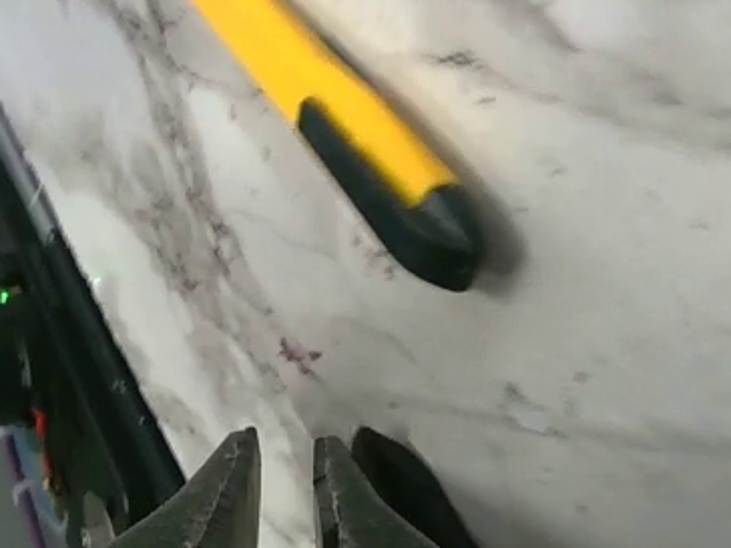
Operator: If the yellow utility knife located at (406,193) should be pushed toward the yellow strip located at (278,49), do the fingers go on its left or right side in the camera image?
[A] right
[B] left
Robot: A
Operator: With pixel rows counted downward from the top edge, which has the larger row number, the yellow utility knife located at (406,193) or the yellow strip located at (278,49)?
[A] the yellow strip
[B] the yellow utility knife
Robot: B
Operator: Moving your eyes upward from the bottom of the picture, which do you hit first: the yellow utility knife located at (406,193) or the yellow strip located at (278,49)?
[A] the yellow utility knife
[B] the yellow strip
Robot: A
Operator: If you extend the line from the yellow strip located at (278,49) through the yellow utility knife located at (406,193) beyond the yellow utility knife located at (406,193), does it keep heading left or right horizontally?
[A] left
[B] right
Robot: B
